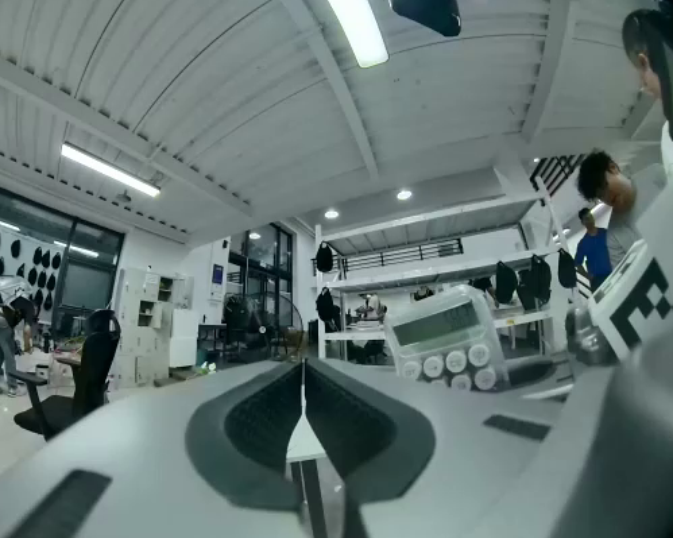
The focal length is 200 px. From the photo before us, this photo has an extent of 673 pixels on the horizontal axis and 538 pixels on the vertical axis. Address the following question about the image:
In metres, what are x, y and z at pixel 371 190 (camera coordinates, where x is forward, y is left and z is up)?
(2.442, -0.452, 0.967)

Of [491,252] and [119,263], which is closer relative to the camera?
[119,263]

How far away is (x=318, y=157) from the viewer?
6.936ft

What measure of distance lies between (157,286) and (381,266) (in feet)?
22.736

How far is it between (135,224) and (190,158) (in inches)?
80.57

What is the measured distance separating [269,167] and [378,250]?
1.595m

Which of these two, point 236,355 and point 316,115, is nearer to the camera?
point 316,115

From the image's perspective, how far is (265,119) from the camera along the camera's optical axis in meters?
1.520

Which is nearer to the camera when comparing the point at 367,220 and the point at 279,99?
the point at 279,99

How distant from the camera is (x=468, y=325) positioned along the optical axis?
0.156 m

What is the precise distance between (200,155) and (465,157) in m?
3.016

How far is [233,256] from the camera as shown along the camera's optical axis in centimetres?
506.3

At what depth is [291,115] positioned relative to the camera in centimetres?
153.7

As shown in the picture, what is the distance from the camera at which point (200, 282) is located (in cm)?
370.9

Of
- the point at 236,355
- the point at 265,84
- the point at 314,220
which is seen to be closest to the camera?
the point at 265,84

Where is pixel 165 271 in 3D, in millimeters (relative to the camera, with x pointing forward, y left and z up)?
(3001, 3198, -73)

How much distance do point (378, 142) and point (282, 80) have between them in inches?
45.22

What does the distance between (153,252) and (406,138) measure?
14.315ft

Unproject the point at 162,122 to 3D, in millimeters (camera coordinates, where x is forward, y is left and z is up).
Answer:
(1198, 1568, 1397)

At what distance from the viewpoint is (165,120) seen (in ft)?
3.921

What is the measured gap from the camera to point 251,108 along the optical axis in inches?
54.19

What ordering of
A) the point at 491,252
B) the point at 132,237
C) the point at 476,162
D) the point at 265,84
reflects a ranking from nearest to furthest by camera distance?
the point at 265,84 → the point at 476,162 → the point at 132,237 → the point at 491,252

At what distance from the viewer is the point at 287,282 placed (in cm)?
712.2
